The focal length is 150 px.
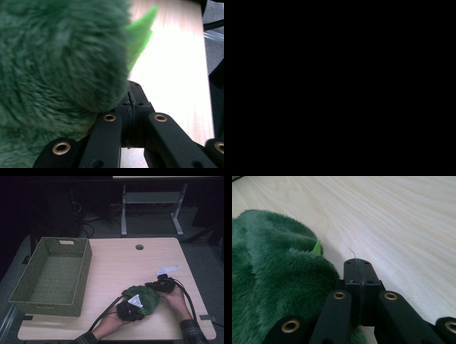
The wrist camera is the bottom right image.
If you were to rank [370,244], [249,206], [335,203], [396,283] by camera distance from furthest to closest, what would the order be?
[249,206], [335,203], [370,244], [396,283]

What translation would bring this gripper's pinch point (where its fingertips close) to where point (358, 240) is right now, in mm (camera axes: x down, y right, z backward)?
(-27, 9, -43)

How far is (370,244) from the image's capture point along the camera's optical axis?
0.150 meters

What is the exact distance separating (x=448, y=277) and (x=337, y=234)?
10.7cm

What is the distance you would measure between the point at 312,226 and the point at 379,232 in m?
0.075

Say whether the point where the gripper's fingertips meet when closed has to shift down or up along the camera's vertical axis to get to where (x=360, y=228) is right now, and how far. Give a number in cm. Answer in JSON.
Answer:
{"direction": "up", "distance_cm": 4.0}

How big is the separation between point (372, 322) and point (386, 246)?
0.086m

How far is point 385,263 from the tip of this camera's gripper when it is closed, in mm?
40

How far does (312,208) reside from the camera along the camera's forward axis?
0.192 metres

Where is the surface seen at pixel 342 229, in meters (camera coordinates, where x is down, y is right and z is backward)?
(-0.033, -0.001, -0.165)

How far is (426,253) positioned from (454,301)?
44 mm

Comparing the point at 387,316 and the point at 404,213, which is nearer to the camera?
the point at 387,316

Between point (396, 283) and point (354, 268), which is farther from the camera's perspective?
point (396, 283)

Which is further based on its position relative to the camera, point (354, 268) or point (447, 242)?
point (447, 242)

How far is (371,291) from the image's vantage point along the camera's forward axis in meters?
0.075

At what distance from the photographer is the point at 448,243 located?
137 millimetres

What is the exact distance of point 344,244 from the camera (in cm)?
15.5

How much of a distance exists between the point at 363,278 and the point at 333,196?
15.0 cm

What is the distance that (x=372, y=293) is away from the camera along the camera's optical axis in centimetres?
7.5

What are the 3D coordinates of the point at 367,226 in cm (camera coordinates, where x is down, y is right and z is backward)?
(-3.6, 2.5, -16.2)

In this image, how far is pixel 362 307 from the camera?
7.7cm

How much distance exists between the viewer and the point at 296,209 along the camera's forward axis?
19.6 cm

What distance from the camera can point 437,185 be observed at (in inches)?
6.93

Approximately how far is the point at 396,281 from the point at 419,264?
25 millimetres

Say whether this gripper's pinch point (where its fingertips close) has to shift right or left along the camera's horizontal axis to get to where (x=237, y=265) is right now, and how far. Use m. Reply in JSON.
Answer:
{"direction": "left", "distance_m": 0.067}

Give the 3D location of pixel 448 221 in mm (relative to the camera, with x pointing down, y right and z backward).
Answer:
(-38, 101, -149)

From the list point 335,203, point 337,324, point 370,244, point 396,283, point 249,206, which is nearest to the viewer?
point 337,324
